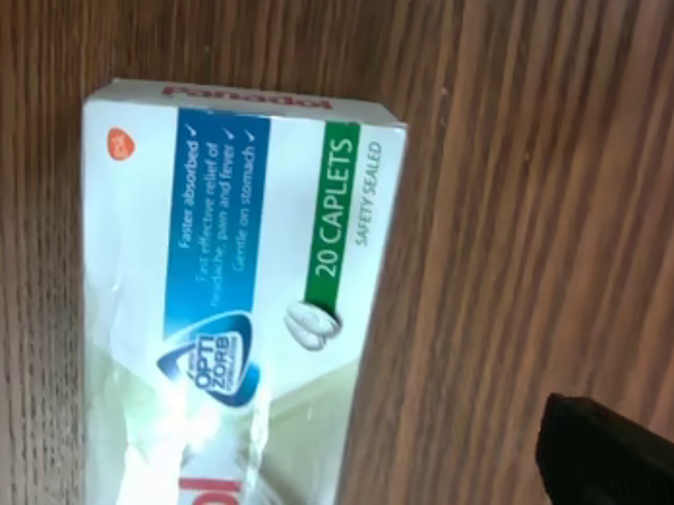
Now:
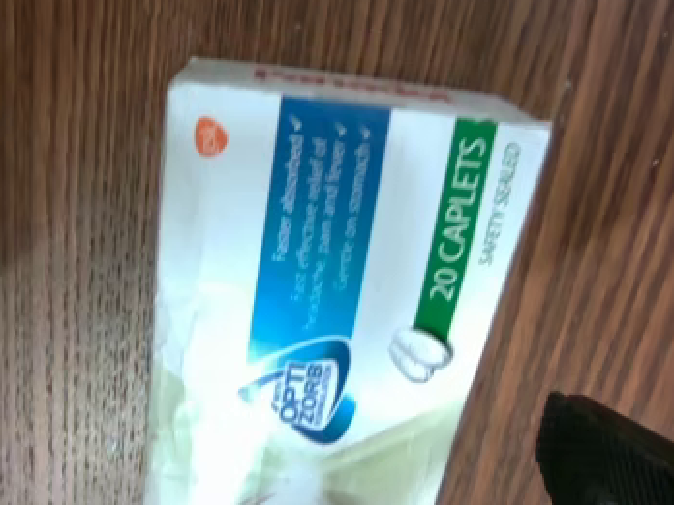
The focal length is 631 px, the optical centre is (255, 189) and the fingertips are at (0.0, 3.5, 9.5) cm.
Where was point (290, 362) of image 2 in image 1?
[200, 335]
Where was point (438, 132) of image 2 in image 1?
[312, 134]
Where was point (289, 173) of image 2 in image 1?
[188, 172]
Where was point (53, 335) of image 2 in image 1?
[8, 329]
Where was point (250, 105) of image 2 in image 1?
[152, 117]
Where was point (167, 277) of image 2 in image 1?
[92, 265]
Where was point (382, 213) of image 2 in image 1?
[269, 204]
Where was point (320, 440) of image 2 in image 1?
[232, 403]
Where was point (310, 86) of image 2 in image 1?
[209, 99]
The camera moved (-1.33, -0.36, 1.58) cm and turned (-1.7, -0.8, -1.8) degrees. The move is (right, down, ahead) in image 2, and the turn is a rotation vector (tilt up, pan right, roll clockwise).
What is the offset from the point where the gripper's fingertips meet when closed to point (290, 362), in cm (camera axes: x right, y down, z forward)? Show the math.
Match in image 1: (200, 335)
Lens distortion: small
Without the rotation = (200, 335) rotated by (1.7, 0.8, 1.8) degrees = (205, 314)
Shift in x = 205 - 290 = -85 px
Pixels from centre = 205 - 255 = -50 px
Depth = (focal length * move right - pixels from centre * move ahead) / shift = (631 * (-1.33) - (-50) * 1.58) / (-85) = (-839.23 - (-79)) / (-85) = -760.23 / (-85) = 8.9 cm
Right of the camera = (x - centre x) * depth / focal length = (290 - 255) * 8.9 / 631 = 0.5 cm
Down from the camera = (y - centre y) * depth / focal length = (362 - 189) * 8.9 / 631 = 2.4 cm
Offset = (right, down, depth) - fingertips = (0.5, 2.4, 8.9) - (0.0, 3.5, 9.5) = (0.5, -1.1, -0.6) cm
Would the fingertips close on that exact spot? maybe
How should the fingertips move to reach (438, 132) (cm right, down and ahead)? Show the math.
Match in image 1: (312, 134)
Lens distortion: small
Without the rotation = (312, 134) rotated by (1.7, 0.8, 1.8) degrees = (323, 117)
Shift in x = 323 - 438 = -115 px
Pixels from centre = 323 - 255 = 68 px
Depth = (focal length * move right - pixels from centre * move ahead) / shift = (631 * (-1.33) - 68 * 1.58) / (-115) = (-839.23 - 107.44) / (-115) = -946.67 / (-115) = 8.2 cm
Right of the camera = (x - centre x) * depth / focal length = (438 - 255) * 8.2 / 631 = 2.4 cm
Down from the camera = (y - centre y) * depth / focal length = (132 - 189) * 8.2 / 631 = -0.7 cm
Offset = (right, down, depth) - fingertips = (2.4, -0.7, 8.2) - (0.0, 3.5, 9.5) = (2.4, -4.2, -1.3) cm
Would the fingertips close on that exact spot? no
